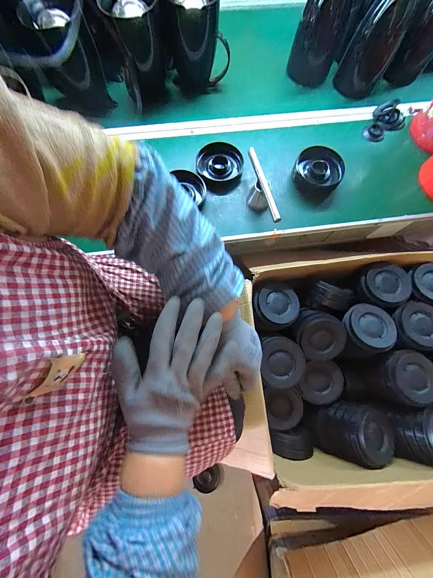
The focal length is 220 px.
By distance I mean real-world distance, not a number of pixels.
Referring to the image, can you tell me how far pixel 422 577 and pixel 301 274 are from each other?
2.327ft

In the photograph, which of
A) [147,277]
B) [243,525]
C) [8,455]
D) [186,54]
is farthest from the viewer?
[243,525]

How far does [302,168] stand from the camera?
1.931ft

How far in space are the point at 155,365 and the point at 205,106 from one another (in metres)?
0.86

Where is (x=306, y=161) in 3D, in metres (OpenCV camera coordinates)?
(0.235, -0.333, 0.581)

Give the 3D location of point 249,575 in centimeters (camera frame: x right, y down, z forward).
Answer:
(13.5, 119.1, 92.5)

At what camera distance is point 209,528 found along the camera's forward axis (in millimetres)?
1005

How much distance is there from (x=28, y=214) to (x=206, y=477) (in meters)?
1.25

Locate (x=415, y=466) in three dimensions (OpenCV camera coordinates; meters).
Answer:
(0.440, 0.392, 0.491)

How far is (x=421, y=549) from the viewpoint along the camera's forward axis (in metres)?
0.52

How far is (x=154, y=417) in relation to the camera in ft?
0.76

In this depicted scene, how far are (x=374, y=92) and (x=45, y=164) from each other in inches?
39.10

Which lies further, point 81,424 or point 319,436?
point 319,436

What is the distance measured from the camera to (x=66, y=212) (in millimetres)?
193

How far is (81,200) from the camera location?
0.20 metres

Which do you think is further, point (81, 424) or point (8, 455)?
point (81, 424)

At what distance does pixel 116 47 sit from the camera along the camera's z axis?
1.834 feet

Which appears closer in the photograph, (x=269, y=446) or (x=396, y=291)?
(x=269, y=446)

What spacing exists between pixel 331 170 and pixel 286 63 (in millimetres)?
454

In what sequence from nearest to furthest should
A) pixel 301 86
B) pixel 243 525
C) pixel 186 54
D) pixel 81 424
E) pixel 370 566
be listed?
pixel 81 424
pixel 370 566
pixel 186 54
pixel 301 86
pixel 243 525

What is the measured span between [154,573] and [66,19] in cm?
90.7

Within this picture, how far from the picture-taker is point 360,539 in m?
0.56

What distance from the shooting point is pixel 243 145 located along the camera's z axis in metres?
0.63
